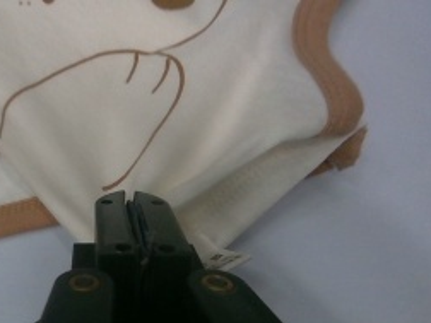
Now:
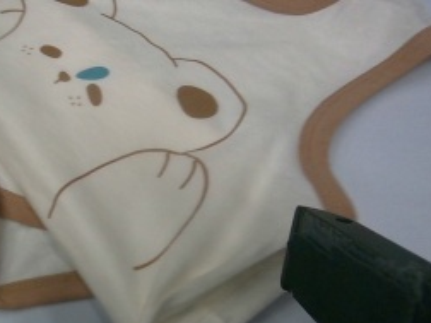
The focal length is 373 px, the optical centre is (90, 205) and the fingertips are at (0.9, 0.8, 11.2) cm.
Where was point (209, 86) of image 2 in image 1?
out of view
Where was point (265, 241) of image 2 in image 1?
[255, 140]
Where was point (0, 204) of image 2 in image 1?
out of view
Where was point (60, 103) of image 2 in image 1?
[6, 3]
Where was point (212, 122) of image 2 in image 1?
[189, 13]
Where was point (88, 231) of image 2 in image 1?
[45, 149]
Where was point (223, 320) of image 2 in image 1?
[209, 238]
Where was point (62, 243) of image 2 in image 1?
[16, 165]
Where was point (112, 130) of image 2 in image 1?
[68, 31]
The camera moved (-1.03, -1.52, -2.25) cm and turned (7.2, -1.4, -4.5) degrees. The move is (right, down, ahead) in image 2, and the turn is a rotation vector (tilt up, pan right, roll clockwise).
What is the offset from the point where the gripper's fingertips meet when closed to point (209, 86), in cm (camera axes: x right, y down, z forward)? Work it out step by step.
In image 1: out of view, so can't triangulate
Estimated depth ≈ 18.6 cm
Right of the camera = (x - centre x) × depth / focal length = (209 - 90) × 18.6 / 373 = 5.9 cm
Down from the camera = (y - centre y) × depth / focal length = (86 - 205) × 18.6 / 373 = -5.9 cm
Offset = (right, down, depth) - fingertips = (5.9, -5.9, 18.6) - (0.9, 0.8, 11.2) = (5.0, -6.7, 7.4) cm
If I closed now, would that point be between the fingertips? no
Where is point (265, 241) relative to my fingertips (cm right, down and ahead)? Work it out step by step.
In image 1: (255, 140)
Lens distortion: small
Without the rotation = (255, 140) rotated by (-7.2, 1.4, 4.5) degrees = (267, 200)
Parallax in y = 200 - 241 = -41 px
Pixels from centre = 200 - 205 = -5 px
Depth = (focal length × move down - pixels from centre × move ahead) / parallax = (373 × (-1.52) - (-5) × (-2.25)) / (-41) = (-566.96 - 11.25) / (-41) = -578.21 / (-41) = 14.1 cm
Right of the camera = (x - centre x) × depth / focal length = (265 - 90) × 14.1 / 373 = 6.6 cm
Down from the camera = (y - centre y) × depth / focal length = (241 - 205) × 14.1 / 373 = 1.4 cm
Offset = (right, down, depth) - fingertips = (6.6, 1.4, 14.1) - (0.9, 0.8, 11.2) = (5.7, 0.6, 2.9) cm
If I closed now, would that point be between the fingertips? no
